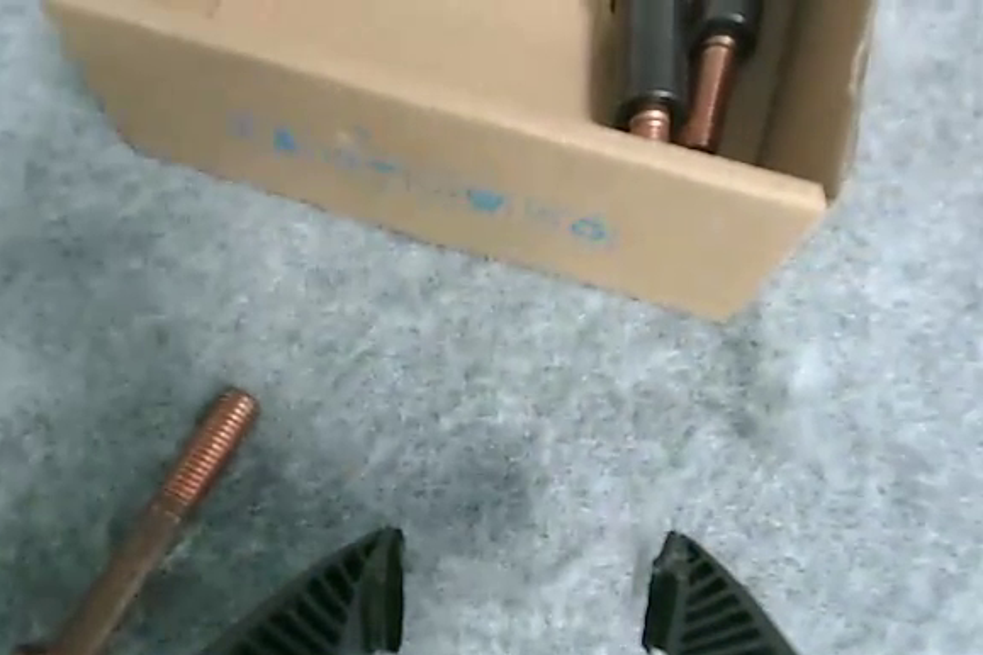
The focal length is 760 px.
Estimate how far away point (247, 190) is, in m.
0.19
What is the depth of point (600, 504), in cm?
16.6
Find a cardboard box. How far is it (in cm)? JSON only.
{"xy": [440, 119], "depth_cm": 14.0}
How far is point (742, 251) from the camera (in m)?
0.15
